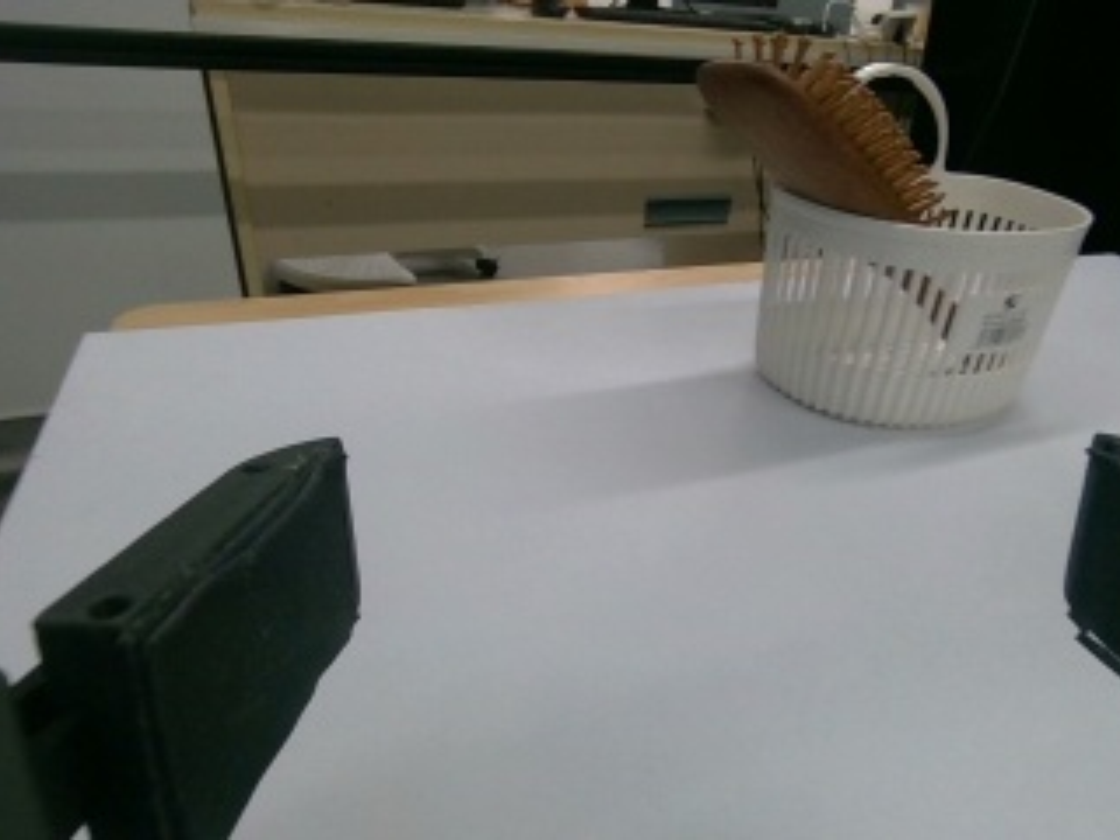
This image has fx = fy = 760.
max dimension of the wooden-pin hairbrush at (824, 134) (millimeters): 91
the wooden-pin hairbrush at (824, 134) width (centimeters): 5
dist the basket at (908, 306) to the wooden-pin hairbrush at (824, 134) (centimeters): 9
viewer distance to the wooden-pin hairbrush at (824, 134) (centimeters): 30
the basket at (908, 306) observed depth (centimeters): 34
